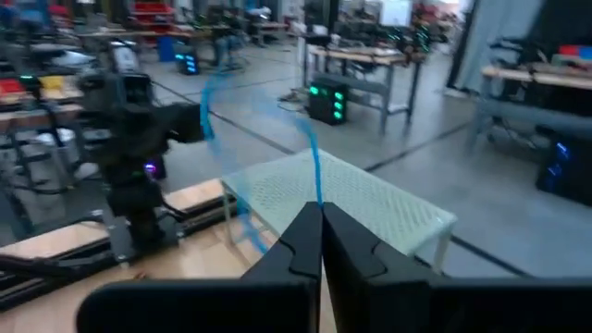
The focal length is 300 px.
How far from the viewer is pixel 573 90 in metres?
2.225

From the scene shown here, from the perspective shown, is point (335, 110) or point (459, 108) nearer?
point (335, 110)

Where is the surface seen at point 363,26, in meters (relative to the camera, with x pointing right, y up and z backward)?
(0.828, 1.661, -3.582)

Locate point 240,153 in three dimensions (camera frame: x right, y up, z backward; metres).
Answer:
(-0.533, 0.120, -2.984)

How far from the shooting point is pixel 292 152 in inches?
120.34

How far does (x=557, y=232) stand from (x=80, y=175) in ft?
11.073

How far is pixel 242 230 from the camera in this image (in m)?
0.646

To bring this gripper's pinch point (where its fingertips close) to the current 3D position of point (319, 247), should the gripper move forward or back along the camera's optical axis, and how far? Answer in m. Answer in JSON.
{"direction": "back", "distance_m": 0.037}

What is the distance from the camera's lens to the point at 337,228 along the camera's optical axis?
83 mm

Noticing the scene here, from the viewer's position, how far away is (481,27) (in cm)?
429.5

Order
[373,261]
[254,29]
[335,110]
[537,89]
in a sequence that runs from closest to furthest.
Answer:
[373,261] < [537,89] < [335,110] < [254,29]

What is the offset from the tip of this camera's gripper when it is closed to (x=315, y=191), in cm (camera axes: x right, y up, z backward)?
(2.5, -2.6, -39.4)

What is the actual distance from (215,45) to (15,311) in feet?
18.850

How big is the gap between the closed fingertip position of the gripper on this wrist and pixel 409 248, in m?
0.317

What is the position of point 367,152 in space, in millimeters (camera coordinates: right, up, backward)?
(738, 132, -3047)

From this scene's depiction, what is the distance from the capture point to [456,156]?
9.644 feet

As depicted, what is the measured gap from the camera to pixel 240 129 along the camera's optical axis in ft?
11.604

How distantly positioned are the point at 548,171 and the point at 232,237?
2.782 meters

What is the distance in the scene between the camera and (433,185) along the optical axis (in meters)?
2.468

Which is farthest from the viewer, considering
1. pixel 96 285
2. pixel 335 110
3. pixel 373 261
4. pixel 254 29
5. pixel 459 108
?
pixel 254 29

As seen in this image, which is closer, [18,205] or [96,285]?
[96,285]

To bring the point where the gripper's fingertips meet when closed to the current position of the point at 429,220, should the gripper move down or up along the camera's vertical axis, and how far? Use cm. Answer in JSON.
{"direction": "down", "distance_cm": 6.1}

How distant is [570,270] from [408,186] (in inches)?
42.80

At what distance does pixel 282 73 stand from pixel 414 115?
8.377 ft

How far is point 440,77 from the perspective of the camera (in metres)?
5.402

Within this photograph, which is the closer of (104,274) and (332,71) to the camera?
(104,274)

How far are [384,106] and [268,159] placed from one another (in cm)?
147.5
